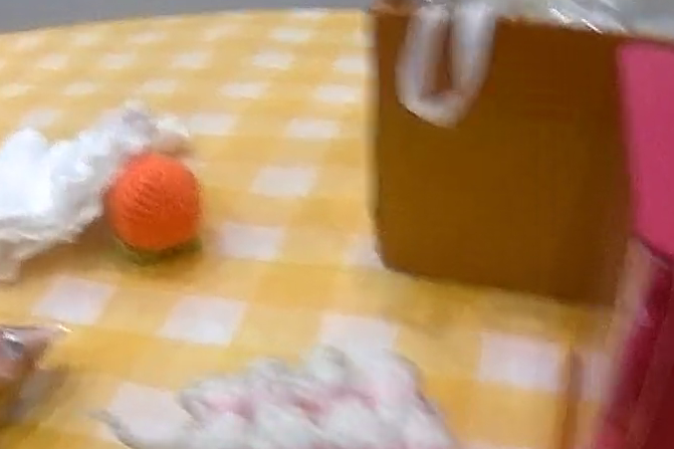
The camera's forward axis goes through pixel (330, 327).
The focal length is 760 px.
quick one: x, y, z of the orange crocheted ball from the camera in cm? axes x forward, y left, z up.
(32.7, 6.7, 4.8)
